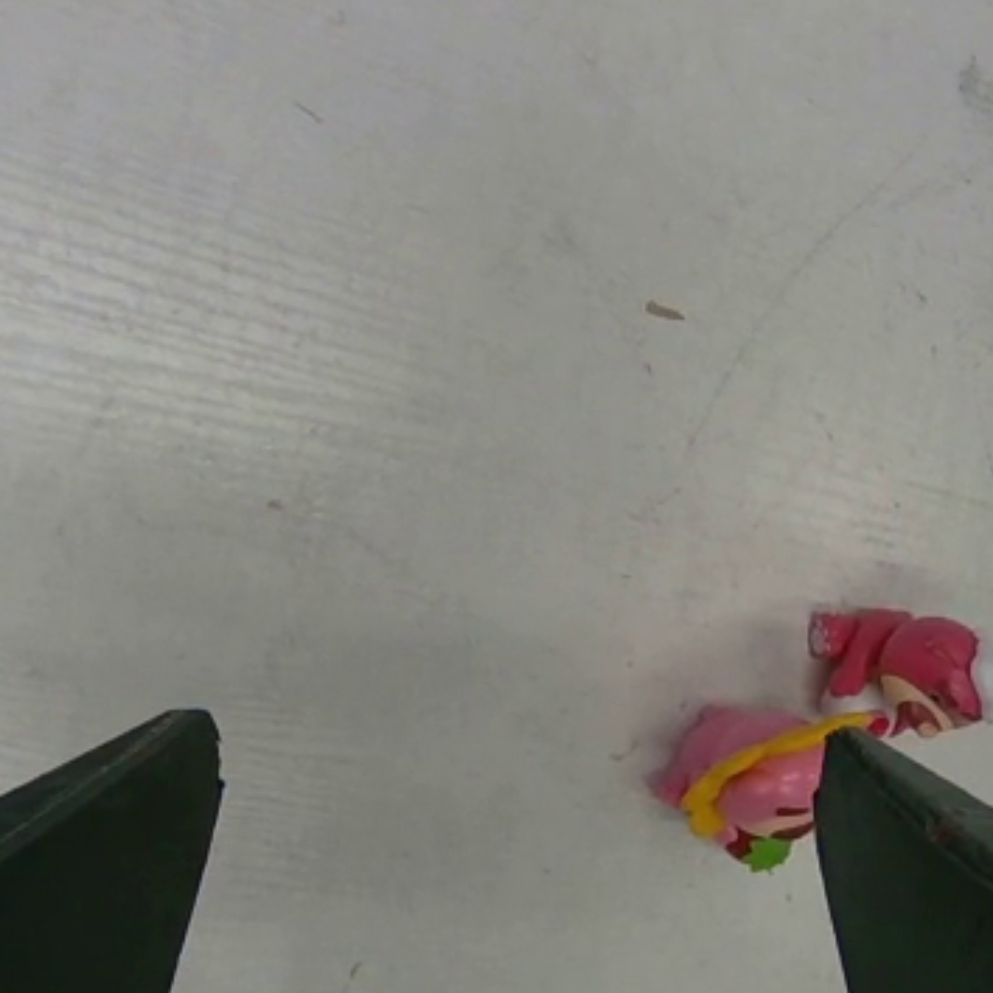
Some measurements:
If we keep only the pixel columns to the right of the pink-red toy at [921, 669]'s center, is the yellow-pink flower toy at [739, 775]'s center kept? no
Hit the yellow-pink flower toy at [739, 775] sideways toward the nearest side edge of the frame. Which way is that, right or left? right
